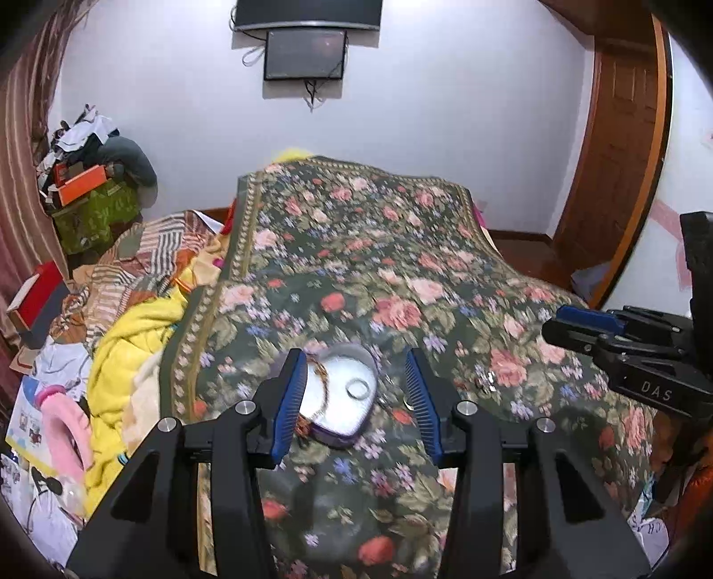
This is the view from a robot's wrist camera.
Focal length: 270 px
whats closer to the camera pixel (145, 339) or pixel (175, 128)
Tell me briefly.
Of pixel (145, 339) and pixel (175, 128), nearest the camera position is pixel (145, 339).
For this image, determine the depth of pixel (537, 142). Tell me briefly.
Seen from the camera, pixel (537, 142) lies at a depth of 1447 mm.
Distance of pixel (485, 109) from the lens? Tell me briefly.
In this image, the depth of pixel (485, 109) is roughly 1290 mm.
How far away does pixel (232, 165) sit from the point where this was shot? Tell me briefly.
From the viewpoint of this photo, pixel (232, 165) is 1292 mm away.
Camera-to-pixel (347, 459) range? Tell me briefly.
The camera is separated from pixel (347, 459) by 199 mm.
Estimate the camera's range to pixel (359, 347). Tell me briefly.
Looking through the camera, pixel (359, 347) is about 263 mm away.
